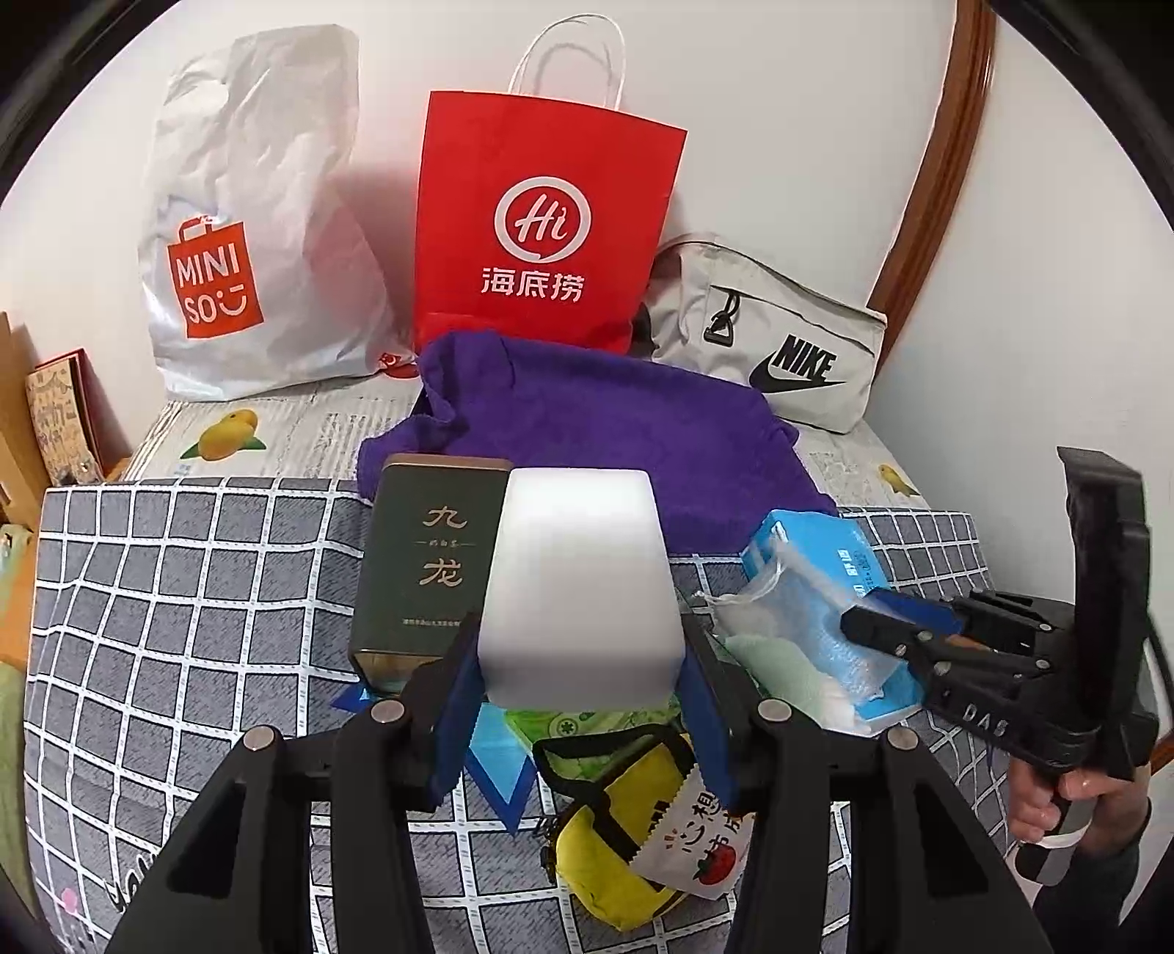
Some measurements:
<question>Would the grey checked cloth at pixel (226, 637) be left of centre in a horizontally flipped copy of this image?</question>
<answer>no</answer>
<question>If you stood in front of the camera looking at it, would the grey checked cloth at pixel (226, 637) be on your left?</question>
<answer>no</answer>
